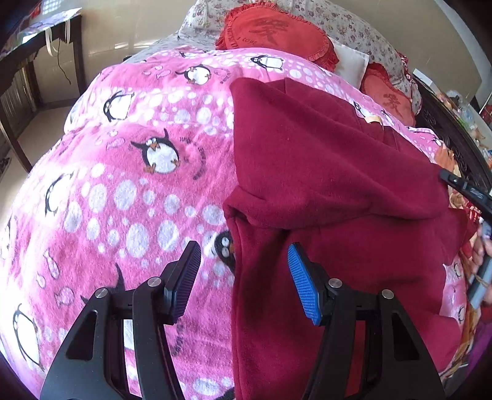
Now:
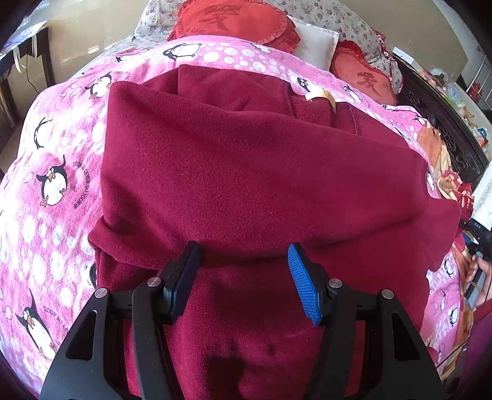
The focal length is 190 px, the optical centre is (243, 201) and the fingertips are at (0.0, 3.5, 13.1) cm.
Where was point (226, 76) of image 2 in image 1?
[321, 95]
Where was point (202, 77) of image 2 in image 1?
[305, 92]
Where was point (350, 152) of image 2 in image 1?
[396, 163]
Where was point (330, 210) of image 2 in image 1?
[388, 197]
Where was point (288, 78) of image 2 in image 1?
[348, 101]
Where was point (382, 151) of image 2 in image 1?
[414, 164]
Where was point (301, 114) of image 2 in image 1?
[366, 132]
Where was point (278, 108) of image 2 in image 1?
[354, 125]
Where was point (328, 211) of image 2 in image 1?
[388, 198]
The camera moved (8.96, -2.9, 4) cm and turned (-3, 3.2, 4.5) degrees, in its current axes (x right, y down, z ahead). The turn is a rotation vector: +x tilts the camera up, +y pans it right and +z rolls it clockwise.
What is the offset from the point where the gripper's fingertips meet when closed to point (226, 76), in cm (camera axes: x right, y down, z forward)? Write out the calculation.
Match in image 1: (321, 95)
Lens distortion: too large to triangulate
Depth: about 15.1 cm
Right of the camera: about -1.6 cm
Down from the camera: about -11.8 cm
From the fingertips = (right, down, depth) - fingertips = (-1.6, -11.8, 15.1) - (0.0, 3.5, 13.1) = (-1.6, -15.3, 2.0) cm
Is that point where the fingertips would close? no
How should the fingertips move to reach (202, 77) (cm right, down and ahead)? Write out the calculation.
Match in image 1: (305, 92)
Lens distortion: too large to triangulate
Depth: about 14.6 cm
Right of the camera: about -3.8 cm
Down from the camera: about -11.5 cm
From the fingertips = (right, down, depth) - fingertips = (-3.8, -11.5, 14.6) - (0.0, 3.5, 13.1) = (-3.8, -15.0, 1.5) cm
Is that point where the fingertips would close? no
